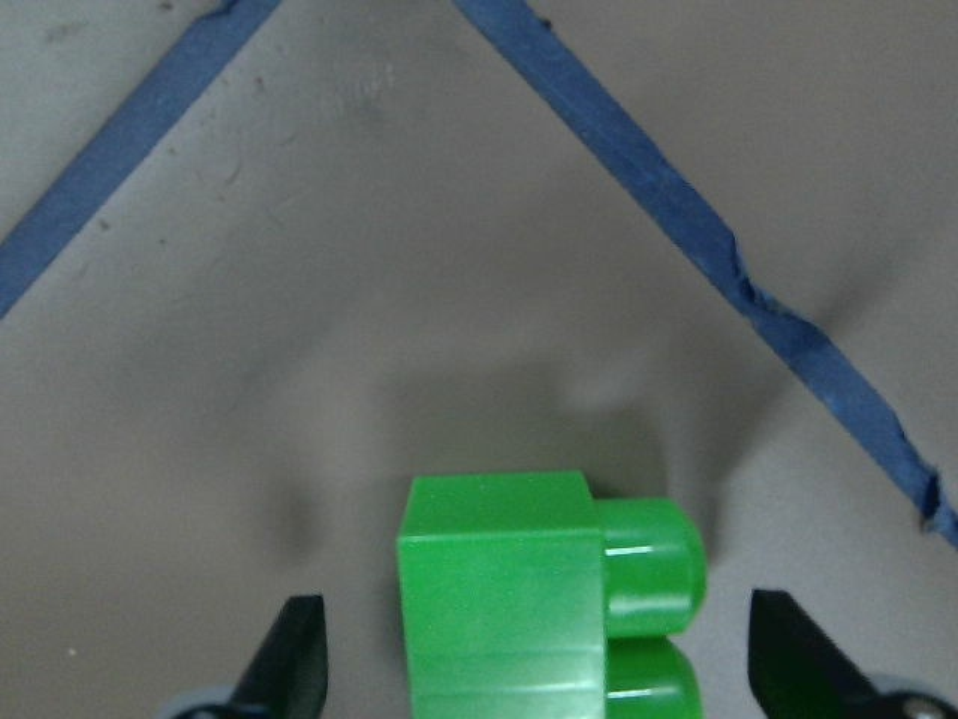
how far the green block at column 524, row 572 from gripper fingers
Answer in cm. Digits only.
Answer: 4.0
